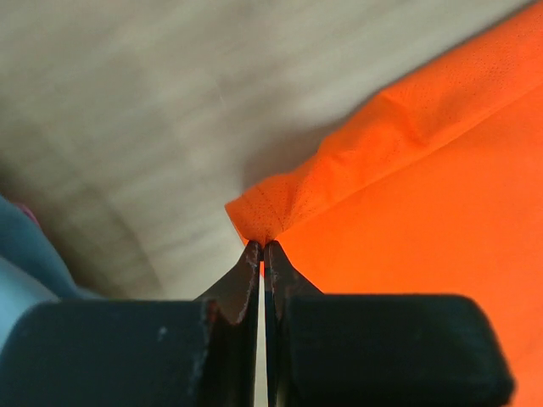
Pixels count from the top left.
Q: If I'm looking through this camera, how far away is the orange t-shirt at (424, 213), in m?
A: around 0.181 m
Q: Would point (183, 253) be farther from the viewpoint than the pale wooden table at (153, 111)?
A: yes
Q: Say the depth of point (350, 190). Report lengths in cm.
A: around 16.5 cm
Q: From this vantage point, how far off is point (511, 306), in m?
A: around 0.198 m
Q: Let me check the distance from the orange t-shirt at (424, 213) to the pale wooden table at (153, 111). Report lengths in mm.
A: around 154 mm
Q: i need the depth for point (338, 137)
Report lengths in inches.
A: around 6.2 in
